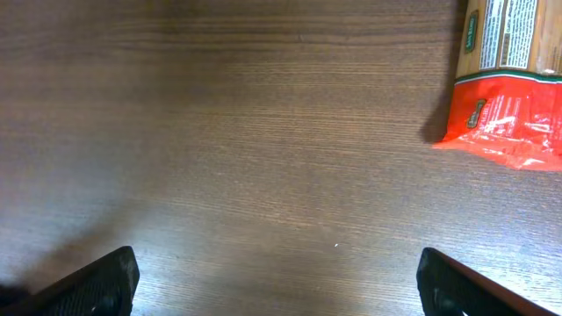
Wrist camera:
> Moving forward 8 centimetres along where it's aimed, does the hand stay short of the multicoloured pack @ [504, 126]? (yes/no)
yes
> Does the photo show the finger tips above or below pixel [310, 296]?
above
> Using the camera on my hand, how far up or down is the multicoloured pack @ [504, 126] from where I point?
0.4 centimetres up
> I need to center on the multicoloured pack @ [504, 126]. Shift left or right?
right
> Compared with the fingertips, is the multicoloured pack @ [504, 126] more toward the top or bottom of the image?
top
